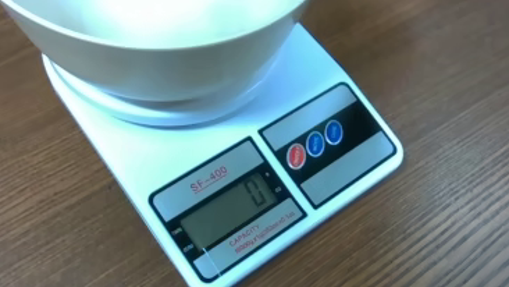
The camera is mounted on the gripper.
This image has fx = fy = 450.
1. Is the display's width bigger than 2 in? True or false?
False
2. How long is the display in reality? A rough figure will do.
Best guess, 2 in.
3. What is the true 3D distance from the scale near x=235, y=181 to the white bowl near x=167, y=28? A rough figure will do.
roughly 4 in
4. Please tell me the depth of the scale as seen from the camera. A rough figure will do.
Around 10 in.
